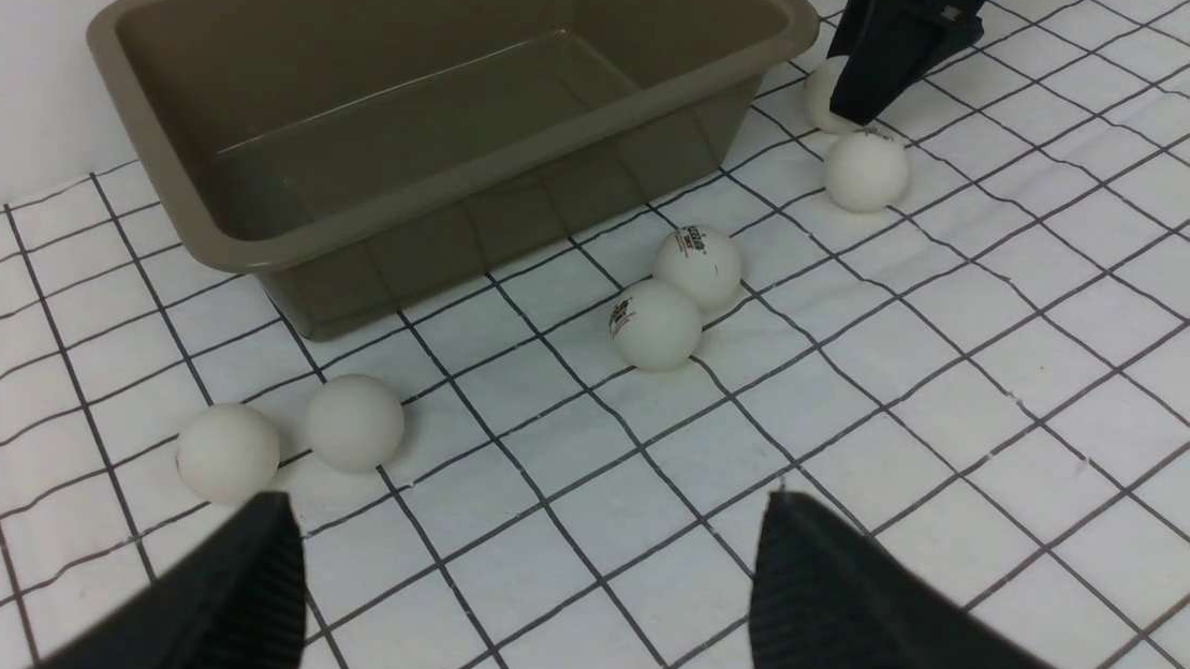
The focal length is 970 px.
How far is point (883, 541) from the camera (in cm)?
36.7
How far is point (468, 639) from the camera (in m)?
0.351
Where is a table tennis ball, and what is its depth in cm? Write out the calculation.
Location: (229, 437)
Endpoints: (176, 454), (279, 454)
Size in the image = 279 - 176 = 103 px
True size ≈ 3.9 cm
Depth = focal length * true size / size in the image = 970 * 3.9 / 103 = 36.7 cm
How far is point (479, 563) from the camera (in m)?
0.370
